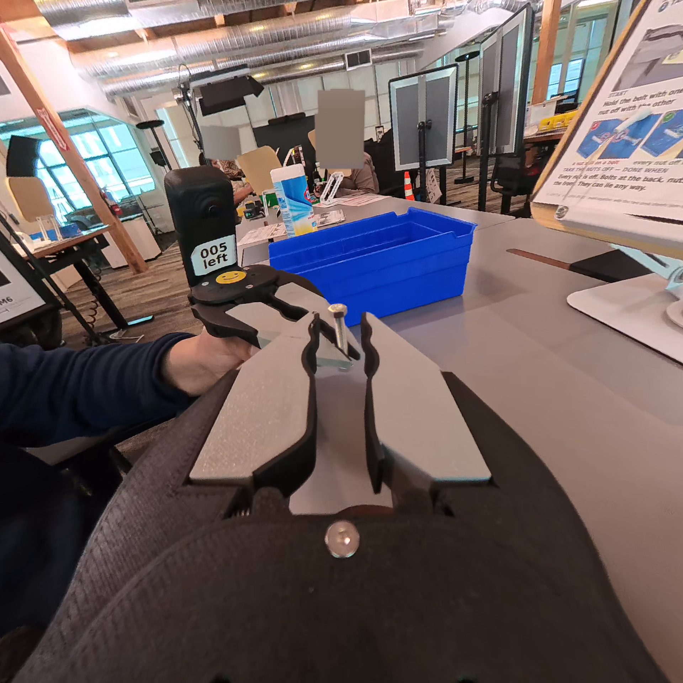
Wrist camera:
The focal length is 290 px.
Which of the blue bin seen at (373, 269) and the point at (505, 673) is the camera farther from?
The blue bin seen at (373, 269).
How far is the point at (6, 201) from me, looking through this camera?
11.9 feet.
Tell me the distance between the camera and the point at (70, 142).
12.1 feet.
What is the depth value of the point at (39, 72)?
12.2 feet.
